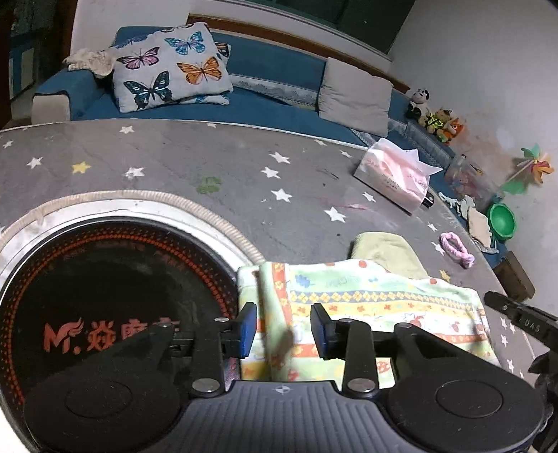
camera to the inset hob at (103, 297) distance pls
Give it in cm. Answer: 17.1 cm
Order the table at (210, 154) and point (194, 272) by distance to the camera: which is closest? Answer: point (194, 272)
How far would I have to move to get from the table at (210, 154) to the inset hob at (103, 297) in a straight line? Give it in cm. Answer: 23.5 cm
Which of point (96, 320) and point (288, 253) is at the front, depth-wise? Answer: point (96, 320)
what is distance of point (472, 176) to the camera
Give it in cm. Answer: 144.4 cm
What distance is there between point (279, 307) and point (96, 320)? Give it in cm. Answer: 14.4 cm
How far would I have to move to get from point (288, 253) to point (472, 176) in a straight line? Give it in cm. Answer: 180.4 cm
